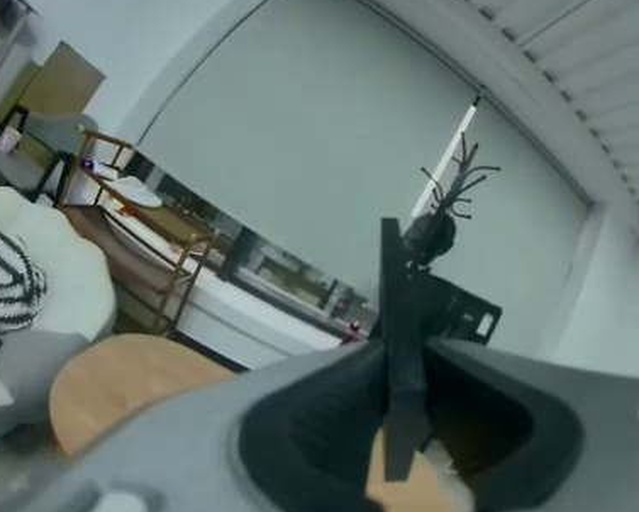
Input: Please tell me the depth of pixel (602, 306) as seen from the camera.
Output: 1.58m
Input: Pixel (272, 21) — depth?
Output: 1.34m
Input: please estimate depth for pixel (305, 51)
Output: 1.38m
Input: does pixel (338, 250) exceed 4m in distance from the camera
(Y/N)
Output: N
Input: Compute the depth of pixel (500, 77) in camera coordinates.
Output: 1.27m
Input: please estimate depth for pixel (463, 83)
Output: 1.44m
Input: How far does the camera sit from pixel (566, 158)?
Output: 1.45m
